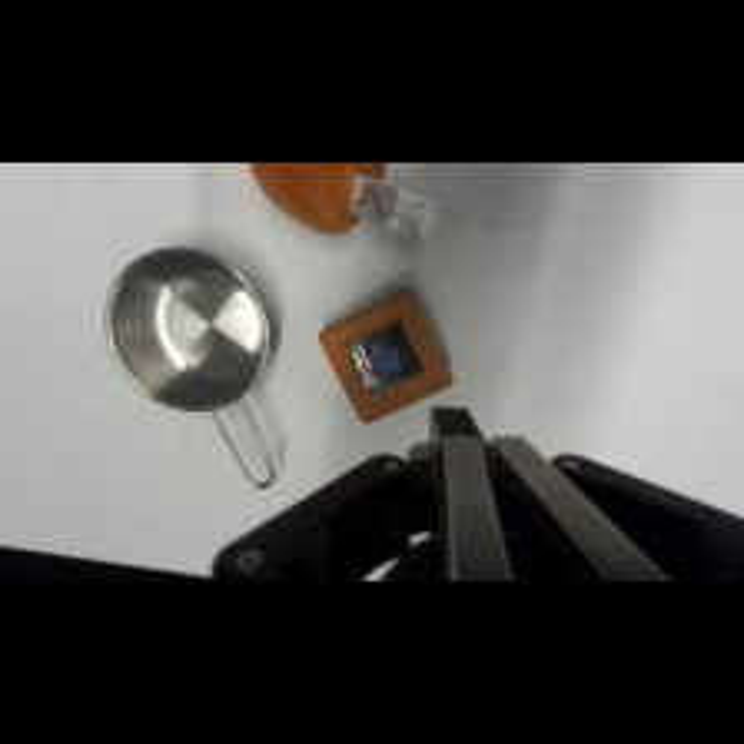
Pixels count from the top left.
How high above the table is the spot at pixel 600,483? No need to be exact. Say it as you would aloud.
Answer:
Twenty-nine centimetres
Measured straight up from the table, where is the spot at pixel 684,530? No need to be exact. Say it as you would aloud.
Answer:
Thirty centimetres
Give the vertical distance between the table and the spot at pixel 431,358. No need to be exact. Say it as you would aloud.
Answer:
Four centimetres
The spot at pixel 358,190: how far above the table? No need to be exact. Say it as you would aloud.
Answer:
Seven centimetres
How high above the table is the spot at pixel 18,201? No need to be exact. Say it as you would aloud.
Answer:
Zero centimetres
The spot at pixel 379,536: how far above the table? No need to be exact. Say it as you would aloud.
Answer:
Twenty-eight centimetres
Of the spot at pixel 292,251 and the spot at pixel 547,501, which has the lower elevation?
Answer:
The spot at pixel 292,251
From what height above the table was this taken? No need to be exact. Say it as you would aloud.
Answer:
Thirty-eight centimetres
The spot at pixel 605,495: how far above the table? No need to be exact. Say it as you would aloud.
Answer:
Twenty-nine centimetres
